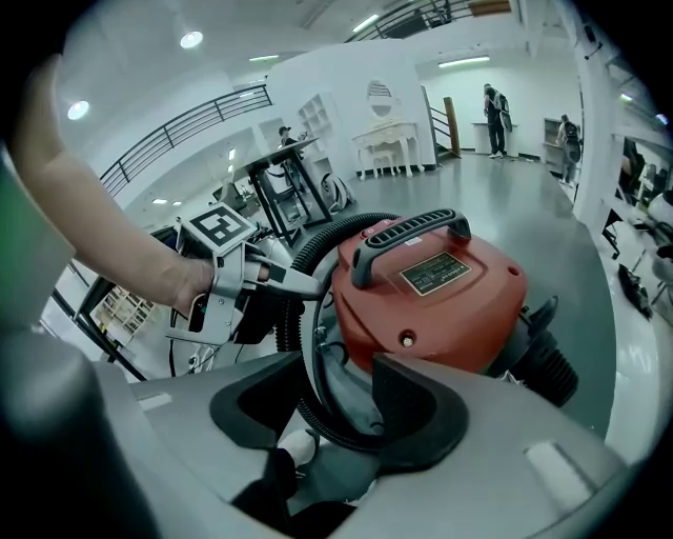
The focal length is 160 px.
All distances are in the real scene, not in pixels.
**How far would I have to move to get from the spot at pixel (426, 174) to the spot at pixel (281, 276) in a straight line?**
~2.642 m

**Distance of the spot at pixel (426, 174) from the lens?**
~1.906 m

**From where this photo was taken, how far away is the spot at pixel (245, 347)?**
~0.681 m

